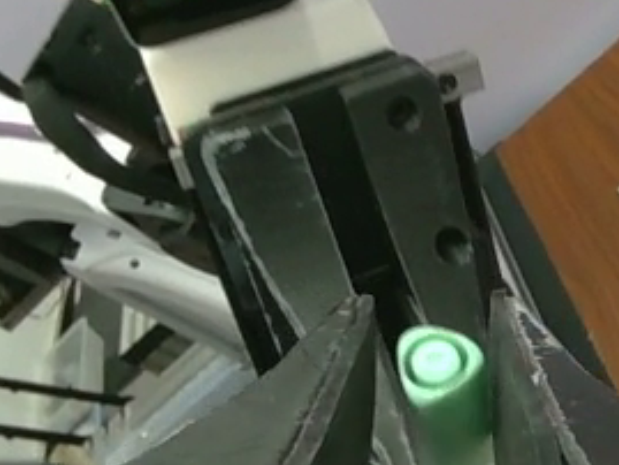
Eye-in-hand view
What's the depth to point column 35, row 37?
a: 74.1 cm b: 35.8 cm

a

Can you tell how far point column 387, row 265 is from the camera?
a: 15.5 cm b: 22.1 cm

b

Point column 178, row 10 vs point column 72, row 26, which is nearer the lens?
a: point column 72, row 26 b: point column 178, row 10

b

